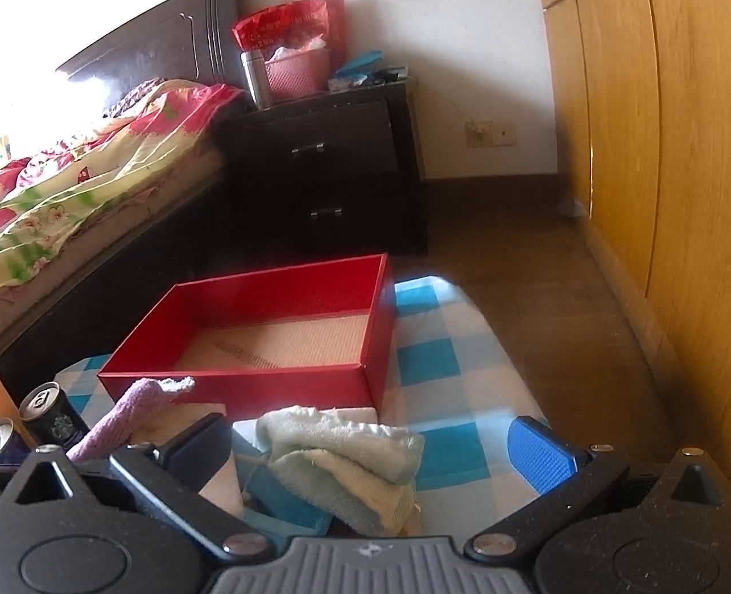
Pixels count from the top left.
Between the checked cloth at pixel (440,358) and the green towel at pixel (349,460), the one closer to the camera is the green towel.
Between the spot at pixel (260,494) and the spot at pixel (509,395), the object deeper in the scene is the spot at pixel (509,395).
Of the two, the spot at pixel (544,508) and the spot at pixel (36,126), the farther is the spot at pixel (36,126).
